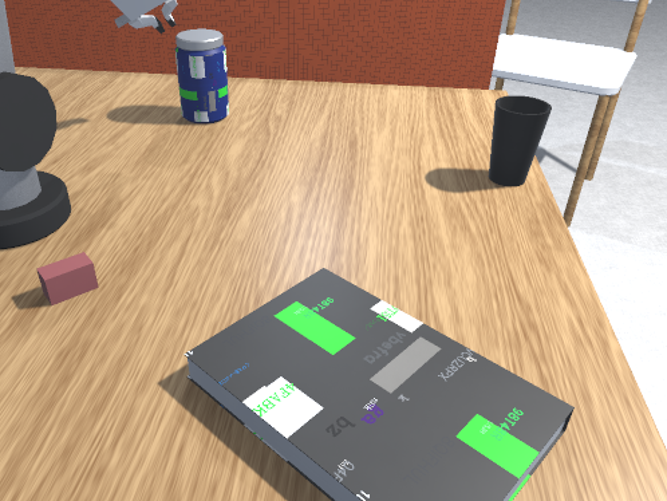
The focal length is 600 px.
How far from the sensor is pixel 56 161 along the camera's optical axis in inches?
31.91

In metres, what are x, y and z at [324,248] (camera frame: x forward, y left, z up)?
(0.659, 0.010, 0.002)

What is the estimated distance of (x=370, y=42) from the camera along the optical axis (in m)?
1.290

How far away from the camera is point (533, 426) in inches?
17.21

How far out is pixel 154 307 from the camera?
0.564 m

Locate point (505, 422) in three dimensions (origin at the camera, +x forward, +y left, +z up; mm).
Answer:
(439, -122, -122)

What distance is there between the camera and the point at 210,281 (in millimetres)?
601

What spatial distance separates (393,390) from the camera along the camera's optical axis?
458mm

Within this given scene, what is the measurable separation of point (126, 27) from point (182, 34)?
0.509 meters

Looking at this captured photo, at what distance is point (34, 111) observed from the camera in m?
0.605

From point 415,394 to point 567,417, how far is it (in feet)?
0.370

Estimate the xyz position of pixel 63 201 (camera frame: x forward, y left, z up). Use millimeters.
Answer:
(668, 309, 56)

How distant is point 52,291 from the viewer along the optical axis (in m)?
0.552

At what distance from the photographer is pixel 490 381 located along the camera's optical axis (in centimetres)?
47.2
